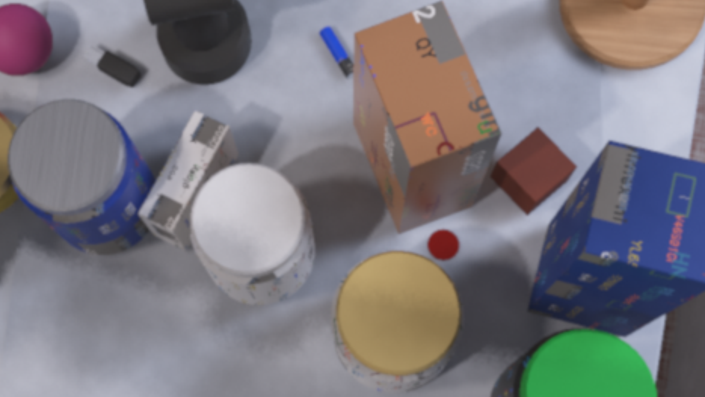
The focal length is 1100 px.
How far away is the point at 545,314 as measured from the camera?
810 millimetres

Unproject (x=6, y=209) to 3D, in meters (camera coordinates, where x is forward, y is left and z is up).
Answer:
(0.842, 0.269, -0.008)

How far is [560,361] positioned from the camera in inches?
26.00

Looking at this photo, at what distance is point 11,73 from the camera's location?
0.836 m

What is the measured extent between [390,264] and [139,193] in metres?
0.185

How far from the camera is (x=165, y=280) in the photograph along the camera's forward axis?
824mm

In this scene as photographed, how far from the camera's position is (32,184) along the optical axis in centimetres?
70.9

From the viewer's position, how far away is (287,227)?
0.723 m

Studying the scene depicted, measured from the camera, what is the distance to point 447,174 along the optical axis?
2.343 ft

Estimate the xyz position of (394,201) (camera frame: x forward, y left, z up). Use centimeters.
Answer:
(78.6, -3.0, -0.2)

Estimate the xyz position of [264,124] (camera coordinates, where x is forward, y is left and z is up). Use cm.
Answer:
(85.6, 6.8, 5.8)

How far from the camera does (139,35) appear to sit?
87.6 centimetres

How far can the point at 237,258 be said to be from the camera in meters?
0.718
